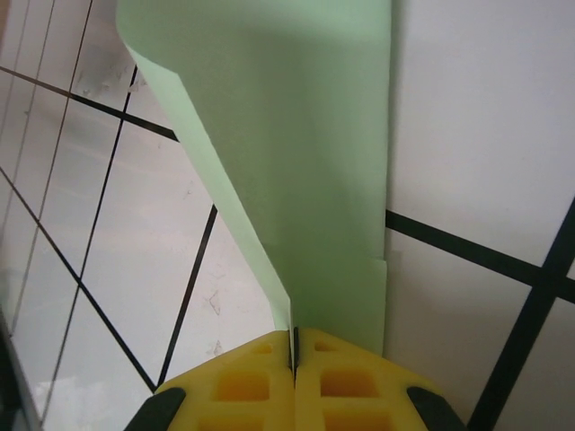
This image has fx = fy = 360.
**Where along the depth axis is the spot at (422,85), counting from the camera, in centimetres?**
8.5 centimetres

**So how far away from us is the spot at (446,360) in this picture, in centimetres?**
7.6 centimetres

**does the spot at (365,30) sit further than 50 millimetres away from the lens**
yes

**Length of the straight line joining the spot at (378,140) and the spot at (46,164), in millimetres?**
283 millimetres

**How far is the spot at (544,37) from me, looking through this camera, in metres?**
0.070 metres

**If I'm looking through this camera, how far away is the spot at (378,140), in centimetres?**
8.8 centimetres

